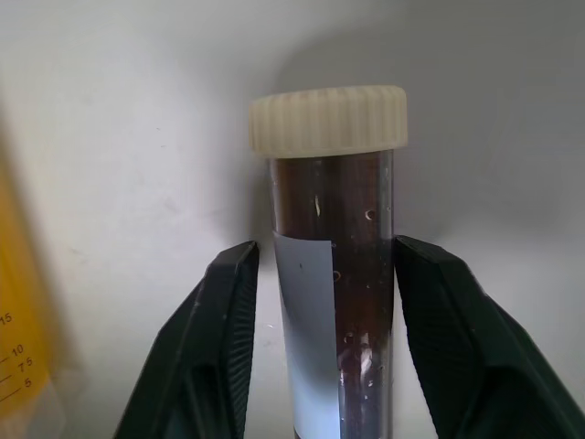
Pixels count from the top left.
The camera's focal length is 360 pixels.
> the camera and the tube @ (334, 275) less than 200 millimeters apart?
yes
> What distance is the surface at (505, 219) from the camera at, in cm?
9.9 centimeters
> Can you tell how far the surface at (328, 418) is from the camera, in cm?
9.1 centimeters
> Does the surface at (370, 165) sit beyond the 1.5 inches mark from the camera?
yes
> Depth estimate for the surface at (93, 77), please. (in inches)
3.7 inches
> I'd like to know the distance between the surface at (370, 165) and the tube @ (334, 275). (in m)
0.025 meters
